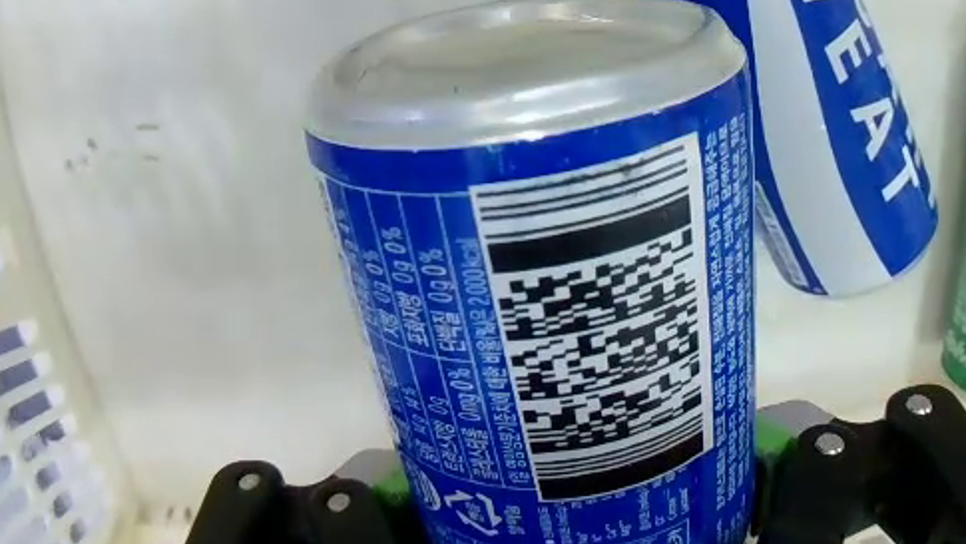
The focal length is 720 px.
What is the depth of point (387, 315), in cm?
8.6
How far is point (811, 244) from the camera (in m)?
0.17
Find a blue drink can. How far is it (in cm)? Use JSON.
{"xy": [534, 170], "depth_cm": 7.4}
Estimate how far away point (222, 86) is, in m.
0.18
